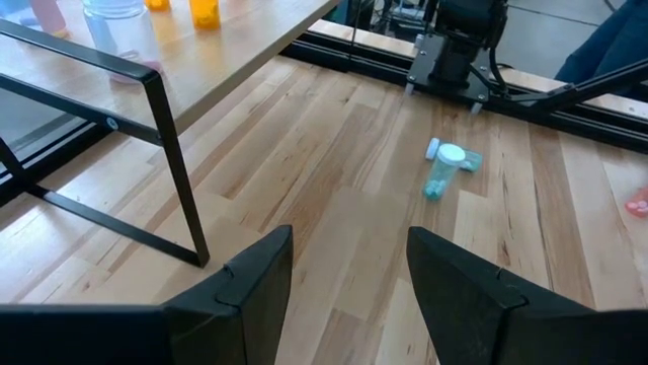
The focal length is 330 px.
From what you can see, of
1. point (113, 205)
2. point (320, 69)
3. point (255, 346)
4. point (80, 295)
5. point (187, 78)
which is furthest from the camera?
point (320, 69)

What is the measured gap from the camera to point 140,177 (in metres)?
0.347

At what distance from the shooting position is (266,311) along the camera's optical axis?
0.240 feet

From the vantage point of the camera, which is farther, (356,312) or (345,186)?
(345,186)

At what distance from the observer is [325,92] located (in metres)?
0.505

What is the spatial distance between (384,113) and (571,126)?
11.21 inches

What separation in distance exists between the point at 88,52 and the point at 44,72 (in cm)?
7.2

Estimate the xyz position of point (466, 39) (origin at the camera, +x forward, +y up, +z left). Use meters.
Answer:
(0.464, 0.208, -0.199)

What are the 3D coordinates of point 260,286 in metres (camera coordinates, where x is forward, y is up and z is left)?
(0.068, -0.021, 0.014)

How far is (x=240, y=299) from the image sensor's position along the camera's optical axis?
60 mm

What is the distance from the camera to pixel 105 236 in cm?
29.5

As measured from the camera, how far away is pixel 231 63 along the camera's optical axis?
24.1cm

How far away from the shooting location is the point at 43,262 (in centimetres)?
27.3

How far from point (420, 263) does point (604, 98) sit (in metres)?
0.697

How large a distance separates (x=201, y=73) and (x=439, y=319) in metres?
0.215

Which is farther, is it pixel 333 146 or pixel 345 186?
pixel 333 146

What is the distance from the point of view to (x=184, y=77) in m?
0.220

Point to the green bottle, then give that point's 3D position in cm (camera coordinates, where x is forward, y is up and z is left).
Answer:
(443, 169), at (33.9, 1.6, -12.2)
